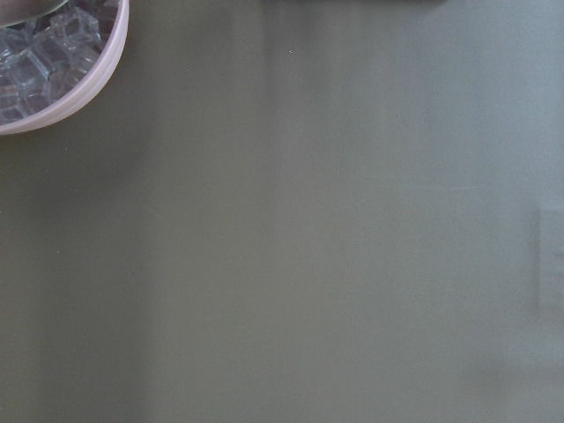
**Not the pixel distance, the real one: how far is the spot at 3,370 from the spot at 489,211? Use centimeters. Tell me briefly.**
~45.5cm

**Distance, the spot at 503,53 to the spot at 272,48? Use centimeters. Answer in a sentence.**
It's about 22.4cm.

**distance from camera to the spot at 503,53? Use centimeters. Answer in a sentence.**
It's roughly 39.3cm from the lens.

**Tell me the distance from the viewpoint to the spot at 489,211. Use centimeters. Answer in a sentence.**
The camera is 39.0cm from the spot at 489,211.

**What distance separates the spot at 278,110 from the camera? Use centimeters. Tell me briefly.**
36.6cm or so.

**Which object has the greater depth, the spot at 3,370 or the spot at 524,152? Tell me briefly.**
Farther: the spot at 524,152

